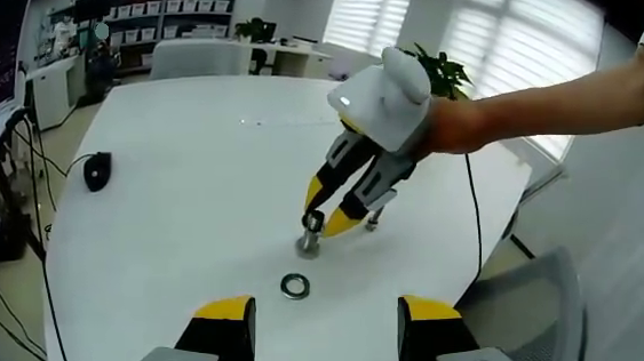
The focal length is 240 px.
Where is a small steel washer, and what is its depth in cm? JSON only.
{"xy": [301, 279], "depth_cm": 28.6}
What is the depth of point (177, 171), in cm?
38.4
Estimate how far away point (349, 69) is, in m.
3.155
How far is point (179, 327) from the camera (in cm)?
19.4
